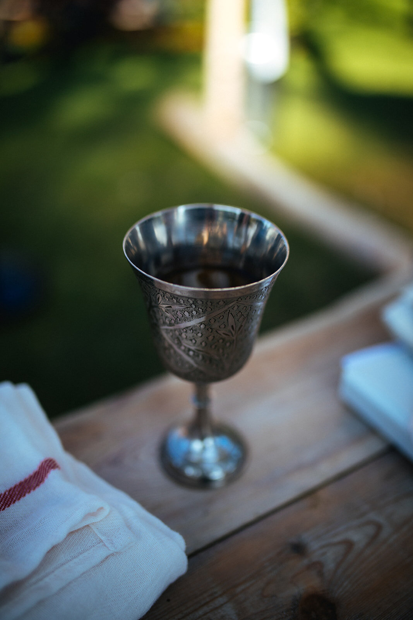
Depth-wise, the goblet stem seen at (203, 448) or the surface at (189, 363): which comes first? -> The surface at (189, 363) is nearer the lens.
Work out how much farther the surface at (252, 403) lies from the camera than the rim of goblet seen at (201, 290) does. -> The gap is 13.8 centimetres.
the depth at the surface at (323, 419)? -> 46.4 centimetres from the camera.
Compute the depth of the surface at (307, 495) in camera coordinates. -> Looks like 41.9 centimetres.
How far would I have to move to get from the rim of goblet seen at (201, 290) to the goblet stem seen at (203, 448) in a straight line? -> I'd say 13.9 centimetres.
